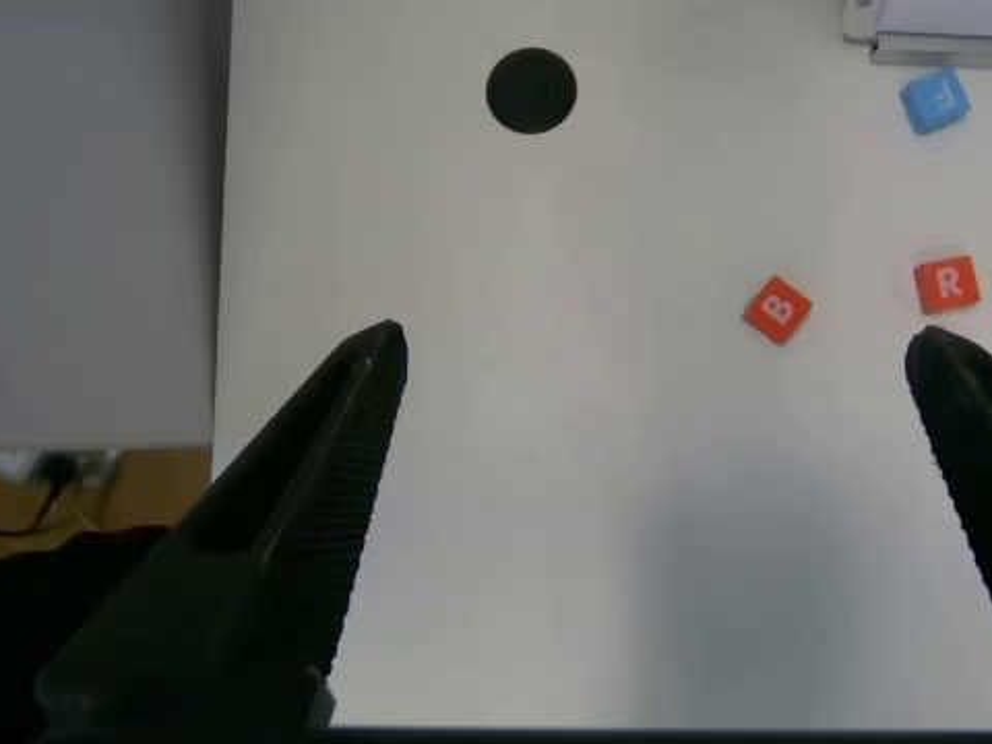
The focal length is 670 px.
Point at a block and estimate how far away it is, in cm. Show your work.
Location: (935, 100)
Edges: (924, 78), (945, 125)
Span in pixels = sqrt((945 - 924)^2 + (125 - 78)^2) = 51 px
True span ≈ 3.2 cm
Distance from the camera = focal length * true span / span in pixels = 670 * 3.2 / 51 = 42.0 cm
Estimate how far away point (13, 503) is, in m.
1.15
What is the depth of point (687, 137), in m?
0.43
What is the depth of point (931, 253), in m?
0.42
